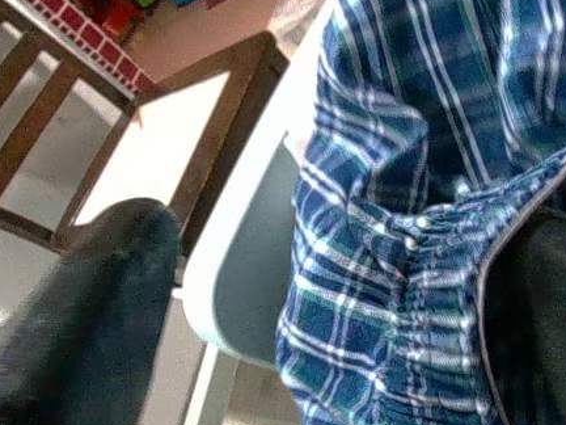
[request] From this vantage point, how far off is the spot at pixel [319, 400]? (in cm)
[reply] Close to 13.6 cm.
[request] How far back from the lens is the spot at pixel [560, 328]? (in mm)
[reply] Maybe 80 mm.
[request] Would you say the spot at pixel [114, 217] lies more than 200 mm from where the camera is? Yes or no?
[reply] No.
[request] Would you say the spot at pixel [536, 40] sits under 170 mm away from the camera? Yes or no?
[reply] Yes.
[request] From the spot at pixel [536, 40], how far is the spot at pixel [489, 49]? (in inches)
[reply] It's about 0.5 in.
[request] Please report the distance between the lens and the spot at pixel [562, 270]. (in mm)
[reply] Close to 78 mm.
